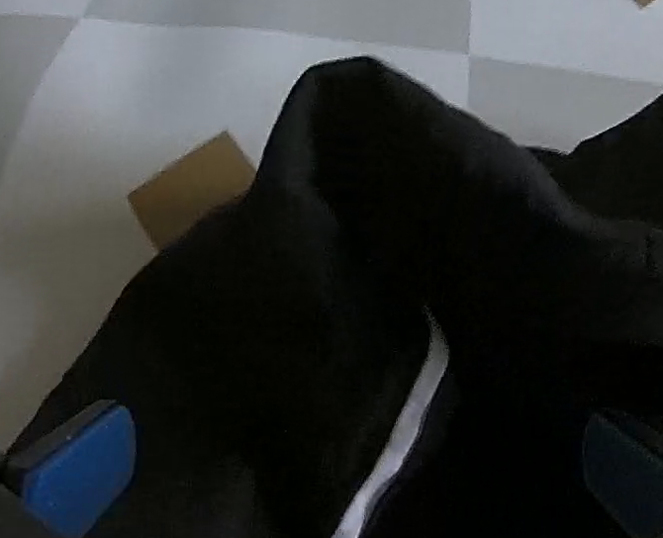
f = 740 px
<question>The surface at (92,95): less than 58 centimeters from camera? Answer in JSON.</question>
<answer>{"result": true}</answer>
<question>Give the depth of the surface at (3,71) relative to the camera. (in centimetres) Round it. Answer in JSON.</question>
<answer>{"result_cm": 28}</answer>
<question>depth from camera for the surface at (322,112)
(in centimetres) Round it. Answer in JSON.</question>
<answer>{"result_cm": 18}</answer>
